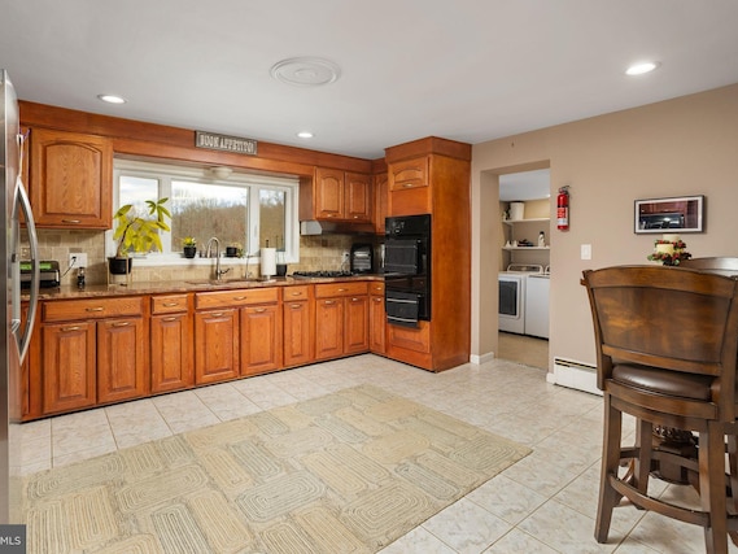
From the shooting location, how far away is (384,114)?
345 centimetres

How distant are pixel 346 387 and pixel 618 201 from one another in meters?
2.78

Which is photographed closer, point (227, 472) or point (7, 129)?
point (7, 129)

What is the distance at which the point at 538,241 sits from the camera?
6892mm

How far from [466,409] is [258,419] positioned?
5.19ft

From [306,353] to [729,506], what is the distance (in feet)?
11.0

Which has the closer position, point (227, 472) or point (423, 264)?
point (227, 472)

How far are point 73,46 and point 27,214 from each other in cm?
137

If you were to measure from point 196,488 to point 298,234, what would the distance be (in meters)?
3.40

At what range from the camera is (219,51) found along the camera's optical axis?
230 centimetres

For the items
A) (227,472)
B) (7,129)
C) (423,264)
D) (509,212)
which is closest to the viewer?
(7,129)

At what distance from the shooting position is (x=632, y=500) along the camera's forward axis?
1.67 meters

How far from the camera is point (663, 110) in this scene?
3213 mm

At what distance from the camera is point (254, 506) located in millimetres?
1949

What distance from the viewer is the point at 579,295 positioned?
3719 millimetres

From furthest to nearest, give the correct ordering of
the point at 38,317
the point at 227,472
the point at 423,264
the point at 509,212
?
the point at 509,212, the point at 423,264, the point at 38,317, the point at 227,472

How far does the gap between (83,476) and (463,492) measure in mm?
2031

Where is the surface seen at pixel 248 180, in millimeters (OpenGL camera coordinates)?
(-1387, 1098, -4631)

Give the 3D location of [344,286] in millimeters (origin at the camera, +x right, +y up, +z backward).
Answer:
(-285, -104, -4625)

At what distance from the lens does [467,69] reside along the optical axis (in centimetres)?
260

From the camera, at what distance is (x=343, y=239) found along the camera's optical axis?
554cm

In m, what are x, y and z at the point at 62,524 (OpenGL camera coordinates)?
(-1.37, -1.11, -1.77)

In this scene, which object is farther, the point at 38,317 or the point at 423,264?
the point at 423,264
